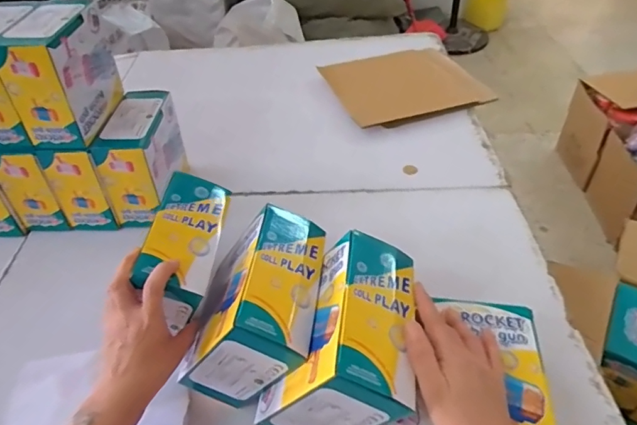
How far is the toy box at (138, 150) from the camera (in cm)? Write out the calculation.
Edge pixels: (138, 91), (138, 227)
Real size ≈ 22.2 cm
Apparent size = 227 - 91 = 136 px
Focal length ≈ 470 px
Depth = focal length · real size / apparent size = 470 · 22.2 / 136 = 76.7 cm
